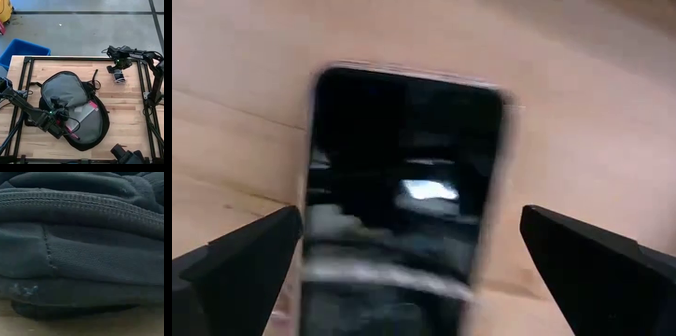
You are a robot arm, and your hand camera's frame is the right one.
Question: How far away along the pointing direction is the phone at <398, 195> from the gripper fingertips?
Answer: approx. 0.016m

